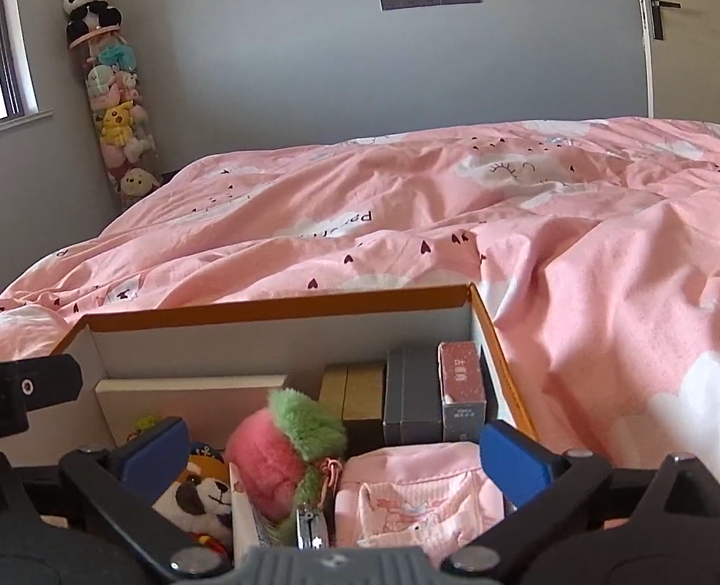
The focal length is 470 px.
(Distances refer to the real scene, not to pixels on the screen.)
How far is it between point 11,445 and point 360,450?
0.726 ft

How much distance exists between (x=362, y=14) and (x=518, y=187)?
1.51 m

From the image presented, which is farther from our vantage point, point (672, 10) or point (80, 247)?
point (672, 10)

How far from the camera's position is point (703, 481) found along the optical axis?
0.07m

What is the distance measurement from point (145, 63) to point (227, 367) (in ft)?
7.19

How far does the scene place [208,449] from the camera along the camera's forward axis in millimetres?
289

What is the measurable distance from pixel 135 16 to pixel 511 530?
249.5cm

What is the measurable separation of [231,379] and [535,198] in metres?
0.57

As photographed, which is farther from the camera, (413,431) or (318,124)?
(318,124)

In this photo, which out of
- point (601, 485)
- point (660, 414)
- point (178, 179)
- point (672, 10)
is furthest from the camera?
point (672, 10)

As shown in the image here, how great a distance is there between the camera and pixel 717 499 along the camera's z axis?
2.48 inches

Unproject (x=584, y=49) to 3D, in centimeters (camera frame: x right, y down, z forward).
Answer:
(98.8, -106.3, 171.1)

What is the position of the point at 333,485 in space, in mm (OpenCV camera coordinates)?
(-14, 108, 250)

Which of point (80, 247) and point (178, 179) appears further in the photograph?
point (178, 179)

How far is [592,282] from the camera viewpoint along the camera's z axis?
0.35 metres

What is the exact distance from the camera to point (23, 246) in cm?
148.8

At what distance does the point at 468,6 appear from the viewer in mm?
1729

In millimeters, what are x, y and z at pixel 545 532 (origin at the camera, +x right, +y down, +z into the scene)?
(28, 35, 61)

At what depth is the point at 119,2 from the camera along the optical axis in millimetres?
1795

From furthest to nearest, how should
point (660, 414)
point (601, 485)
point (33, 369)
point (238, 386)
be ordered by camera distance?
point (238, 386)
point (660, 414)
point (33, 369)
point (601, 485)

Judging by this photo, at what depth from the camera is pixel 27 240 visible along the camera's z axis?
1.52 metres

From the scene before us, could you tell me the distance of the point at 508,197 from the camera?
70.8 cm

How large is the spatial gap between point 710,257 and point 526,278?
17.2cm
